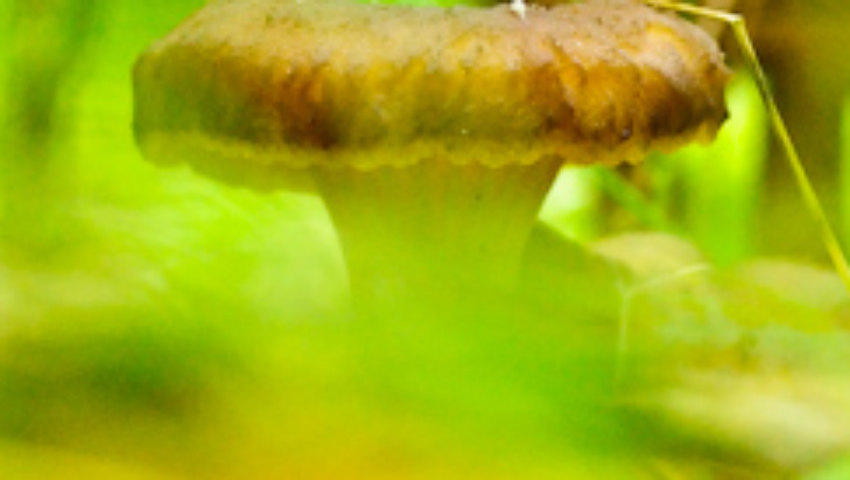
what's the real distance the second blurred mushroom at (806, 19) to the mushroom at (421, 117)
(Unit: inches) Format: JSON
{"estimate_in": 3.1}

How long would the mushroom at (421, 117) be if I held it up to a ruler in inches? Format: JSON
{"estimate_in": 1.9}

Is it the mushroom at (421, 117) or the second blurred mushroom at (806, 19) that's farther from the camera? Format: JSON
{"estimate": "second blurred mushroom"}

